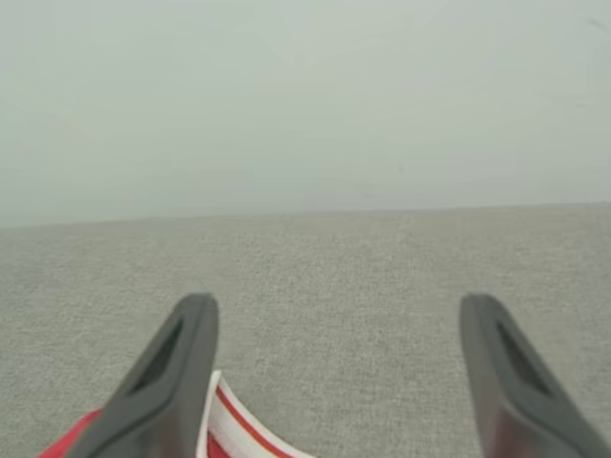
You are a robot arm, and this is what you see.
measured depth of point <53, 351> = 0.37 m
camera depth of point <329, 420> = 0.28 m
camera-to-point <95, 122> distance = 0.68 m
point <142, 68>/point <478, 236> closer to camera = Point <478, 236>
Euclidean point <95, 122>–point <142, 68> = 0.09 m
farther from camera (point <18, 62> vs point <446, 303>) = Point <18, 62>
